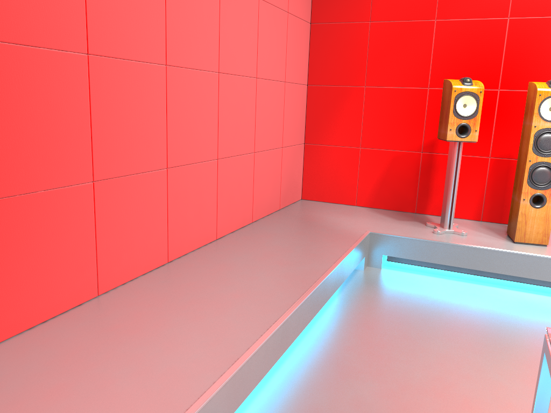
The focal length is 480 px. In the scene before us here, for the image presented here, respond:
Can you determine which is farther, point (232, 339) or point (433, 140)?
point (433, 140)

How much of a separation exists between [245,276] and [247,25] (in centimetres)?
161

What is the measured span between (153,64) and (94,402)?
1.49 metres

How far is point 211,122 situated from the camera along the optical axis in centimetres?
273

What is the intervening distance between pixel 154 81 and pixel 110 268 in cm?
88

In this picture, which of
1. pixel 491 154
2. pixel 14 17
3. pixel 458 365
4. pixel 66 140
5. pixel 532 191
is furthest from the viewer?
pixel 491 154

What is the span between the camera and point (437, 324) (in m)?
2.49

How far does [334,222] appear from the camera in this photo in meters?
3.50

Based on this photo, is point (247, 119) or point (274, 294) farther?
point (247, 119)

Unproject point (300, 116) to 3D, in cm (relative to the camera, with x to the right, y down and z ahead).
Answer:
(21, -76, 403)

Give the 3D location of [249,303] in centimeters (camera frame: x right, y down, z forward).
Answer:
(-11, 42, 205)

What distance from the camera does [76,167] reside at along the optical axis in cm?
186

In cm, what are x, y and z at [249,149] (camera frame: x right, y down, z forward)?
(-17, -39, 323)

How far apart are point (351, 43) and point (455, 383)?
281 centimetres

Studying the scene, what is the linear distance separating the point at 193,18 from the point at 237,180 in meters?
1.05

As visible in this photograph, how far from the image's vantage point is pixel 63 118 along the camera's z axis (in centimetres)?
177

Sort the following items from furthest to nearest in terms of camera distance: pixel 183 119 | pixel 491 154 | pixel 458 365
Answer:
pixel 491 154 > pixel 183 119 > pixel 458 365

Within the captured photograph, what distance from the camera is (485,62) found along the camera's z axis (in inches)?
139

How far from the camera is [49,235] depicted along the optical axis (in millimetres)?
1781

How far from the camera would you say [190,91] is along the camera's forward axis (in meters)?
2.51

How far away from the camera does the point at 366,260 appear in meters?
3.30

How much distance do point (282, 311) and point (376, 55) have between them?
102 inches
